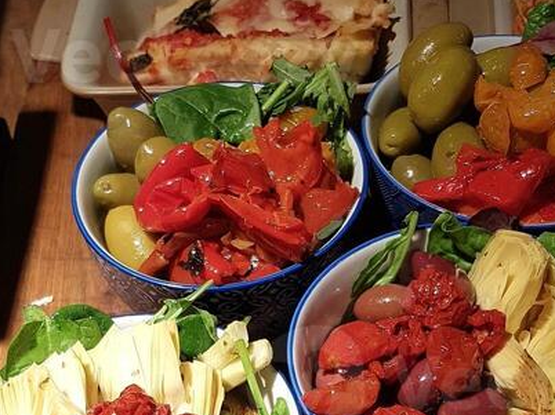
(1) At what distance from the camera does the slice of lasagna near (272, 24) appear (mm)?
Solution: 640
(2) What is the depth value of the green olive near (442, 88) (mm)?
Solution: 559
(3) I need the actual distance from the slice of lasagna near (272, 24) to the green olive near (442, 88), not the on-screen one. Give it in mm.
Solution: 116
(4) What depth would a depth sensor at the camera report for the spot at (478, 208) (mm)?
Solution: 537
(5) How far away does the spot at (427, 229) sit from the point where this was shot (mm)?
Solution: 524
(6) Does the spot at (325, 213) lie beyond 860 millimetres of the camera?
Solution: No
